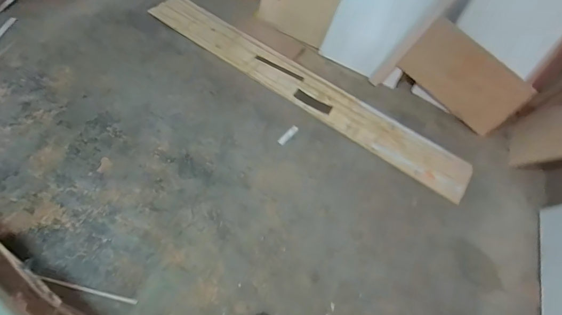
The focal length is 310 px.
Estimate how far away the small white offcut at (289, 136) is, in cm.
185.6
